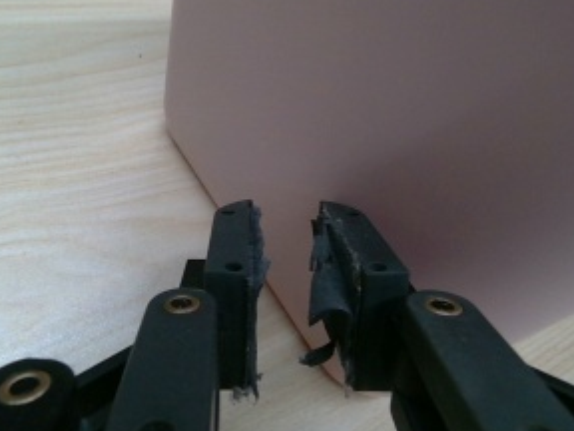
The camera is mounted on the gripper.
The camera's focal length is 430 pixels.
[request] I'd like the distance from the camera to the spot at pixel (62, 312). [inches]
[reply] 4.9 inches.
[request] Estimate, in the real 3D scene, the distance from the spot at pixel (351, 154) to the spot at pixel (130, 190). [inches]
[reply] 4.0 inches.
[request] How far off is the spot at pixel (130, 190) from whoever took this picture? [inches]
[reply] 6.3 inches.
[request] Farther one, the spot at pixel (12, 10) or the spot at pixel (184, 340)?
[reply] The spot at pixel (12, 10).
